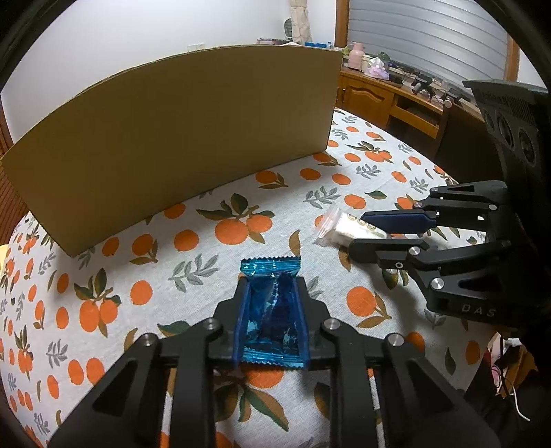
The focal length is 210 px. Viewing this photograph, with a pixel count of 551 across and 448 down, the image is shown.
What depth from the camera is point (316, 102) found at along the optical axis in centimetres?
17.2

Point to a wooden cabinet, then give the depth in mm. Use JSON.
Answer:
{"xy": [389, 100], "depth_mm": 927}

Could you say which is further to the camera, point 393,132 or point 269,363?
point 393,132

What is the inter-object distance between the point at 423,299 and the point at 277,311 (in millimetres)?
108

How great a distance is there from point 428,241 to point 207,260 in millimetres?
186

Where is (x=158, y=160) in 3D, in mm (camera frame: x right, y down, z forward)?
(-85, -50, 133)

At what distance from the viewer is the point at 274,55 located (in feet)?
0.383

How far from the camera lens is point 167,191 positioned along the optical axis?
0.516 ft

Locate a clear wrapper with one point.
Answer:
(339, 228)

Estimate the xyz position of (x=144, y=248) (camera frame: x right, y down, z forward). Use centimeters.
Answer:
(-10.1, 1.5, 14.3)

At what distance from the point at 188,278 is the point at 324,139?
19.5 centimetres

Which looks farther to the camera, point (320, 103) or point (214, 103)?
point (320, 103)

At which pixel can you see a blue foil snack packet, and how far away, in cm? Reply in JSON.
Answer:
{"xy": [272, 310], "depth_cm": 10.4}

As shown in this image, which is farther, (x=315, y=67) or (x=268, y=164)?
(x=268, y=164)

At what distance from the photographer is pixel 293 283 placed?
0.358 feet

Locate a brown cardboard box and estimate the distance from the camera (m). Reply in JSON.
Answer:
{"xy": [179, 144], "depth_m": 0.134}

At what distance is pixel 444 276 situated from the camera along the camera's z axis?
76 millimetres

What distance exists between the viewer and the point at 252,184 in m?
0.191

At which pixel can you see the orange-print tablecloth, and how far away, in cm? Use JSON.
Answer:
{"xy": [138, 286], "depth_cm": 12.2}

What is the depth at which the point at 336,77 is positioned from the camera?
159 mm

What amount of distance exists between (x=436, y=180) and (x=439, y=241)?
0.119 metres

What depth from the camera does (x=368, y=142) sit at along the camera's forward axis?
26.1 cm
